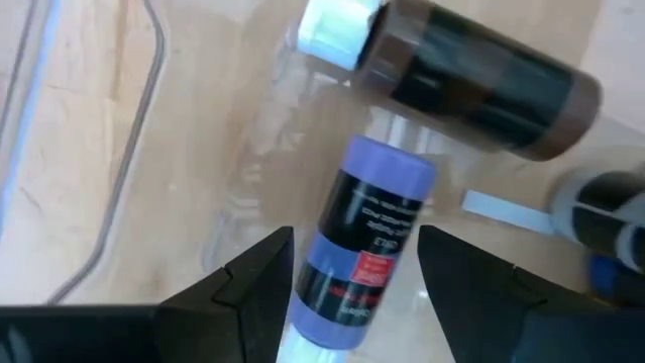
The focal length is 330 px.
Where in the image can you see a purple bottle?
(367, 251)

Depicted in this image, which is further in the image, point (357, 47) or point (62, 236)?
point (62, 236)

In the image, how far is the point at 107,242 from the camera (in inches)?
5.65

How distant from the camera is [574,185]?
5.10 inches

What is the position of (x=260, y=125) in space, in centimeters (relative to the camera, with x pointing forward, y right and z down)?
(13.6, -2.5, -2.3)

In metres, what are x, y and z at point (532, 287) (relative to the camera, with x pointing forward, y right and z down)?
(0.063, 0.041, 0.021)

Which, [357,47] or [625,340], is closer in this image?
[625,340]

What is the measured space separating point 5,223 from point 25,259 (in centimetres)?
1.7

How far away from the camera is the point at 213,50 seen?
130mm

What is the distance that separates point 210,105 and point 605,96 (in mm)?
163

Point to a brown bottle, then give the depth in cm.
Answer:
(484,81), 9.7 cm

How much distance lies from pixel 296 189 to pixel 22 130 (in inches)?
4.58

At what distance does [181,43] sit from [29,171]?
0.280 ft

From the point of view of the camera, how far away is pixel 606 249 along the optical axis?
115mm

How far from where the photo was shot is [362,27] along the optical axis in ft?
0.33

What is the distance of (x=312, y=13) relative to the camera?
0.10 metres

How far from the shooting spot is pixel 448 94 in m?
0.10

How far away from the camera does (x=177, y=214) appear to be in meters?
0.14
